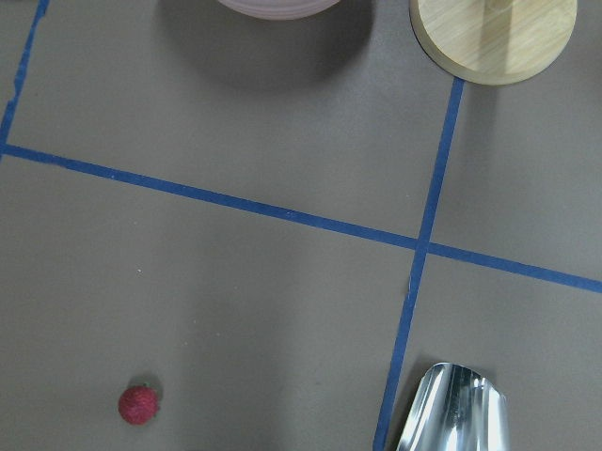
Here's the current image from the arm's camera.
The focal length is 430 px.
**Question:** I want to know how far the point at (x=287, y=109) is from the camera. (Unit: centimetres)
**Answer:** 40.0

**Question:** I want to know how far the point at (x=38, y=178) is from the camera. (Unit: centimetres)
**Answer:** 40.0

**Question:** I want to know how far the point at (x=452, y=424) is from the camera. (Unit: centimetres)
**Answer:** 36.1

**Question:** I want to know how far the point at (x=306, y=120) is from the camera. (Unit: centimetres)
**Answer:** 39.8

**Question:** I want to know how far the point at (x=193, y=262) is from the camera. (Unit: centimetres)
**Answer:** 39.0

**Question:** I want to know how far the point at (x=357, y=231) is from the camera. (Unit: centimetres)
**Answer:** 38.9

